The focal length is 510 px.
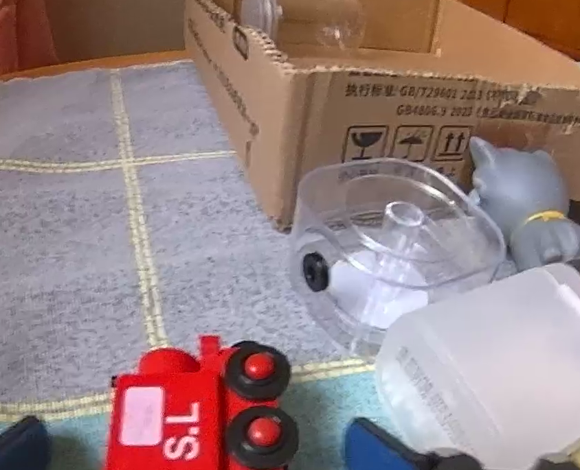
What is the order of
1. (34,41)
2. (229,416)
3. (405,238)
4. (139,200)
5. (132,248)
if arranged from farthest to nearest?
1. (34,41)
2. (139,200)
3. (132,248)
4. (405,238)
5. (229,416)

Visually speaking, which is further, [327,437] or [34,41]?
[34,41]

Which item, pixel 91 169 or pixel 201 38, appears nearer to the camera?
pixel 91 169

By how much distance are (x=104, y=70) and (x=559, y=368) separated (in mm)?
359

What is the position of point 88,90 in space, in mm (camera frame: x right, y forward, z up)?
(-137, 331, 106)

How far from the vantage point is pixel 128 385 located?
0.408 ft

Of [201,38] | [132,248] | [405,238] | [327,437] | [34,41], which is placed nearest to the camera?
[327,437]

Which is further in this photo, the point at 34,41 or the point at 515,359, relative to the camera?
the point at 34,41

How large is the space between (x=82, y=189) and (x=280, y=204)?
9.9cm

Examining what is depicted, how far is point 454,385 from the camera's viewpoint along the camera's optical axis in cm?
13.1

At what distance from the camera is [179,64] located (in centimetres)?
39.0

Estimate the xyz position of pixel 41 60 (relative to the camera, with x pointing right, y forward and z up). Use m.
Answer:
(-0.350, 0.660, 0.269)

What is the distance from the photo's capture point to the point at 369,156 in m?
0.221

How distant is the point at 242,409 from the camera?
12.8cm

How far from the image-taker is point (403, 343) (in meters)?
0.150

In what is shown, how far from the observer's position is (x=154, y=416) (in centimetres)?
11.8

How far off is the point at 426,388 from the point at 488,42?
1.199ft

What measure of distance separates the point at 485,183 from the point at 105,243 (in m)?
0.170

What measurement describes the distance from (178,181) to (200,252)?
0.184ft

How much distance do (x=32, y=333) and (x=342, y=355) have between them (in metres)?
0.113

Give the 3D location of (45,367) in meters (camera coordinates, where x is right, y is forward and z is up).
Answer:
(-0.082, 0.155, -0.044)

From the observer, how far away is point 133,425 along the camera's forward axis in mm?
116

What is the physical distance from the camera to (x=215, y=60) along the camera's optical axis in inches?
11.59
